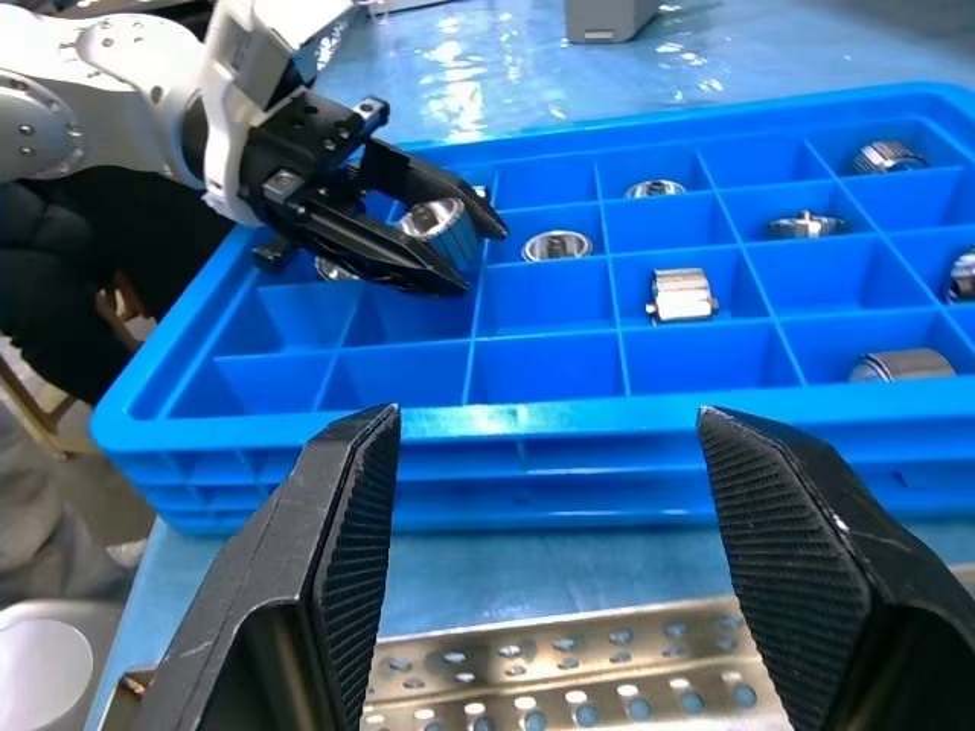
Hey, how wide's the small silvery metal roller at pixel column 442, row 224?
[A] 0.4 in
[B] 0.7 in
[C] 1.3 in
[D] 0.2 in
[C] 1.3 in

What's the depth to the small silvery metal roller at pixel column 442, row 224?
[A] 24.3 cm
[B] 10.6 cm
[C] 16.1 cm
[A] 24.3 cm

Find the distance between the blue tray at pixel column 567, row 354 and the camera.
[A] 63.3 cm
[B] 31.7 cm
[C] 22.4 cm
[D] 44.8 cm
[C] 22.4 cm

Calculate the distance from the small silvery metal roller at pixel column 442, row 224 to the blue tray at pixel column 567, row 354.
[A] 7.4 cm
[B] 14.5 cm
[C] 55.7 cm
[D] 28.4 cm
[A] 7.4 cm

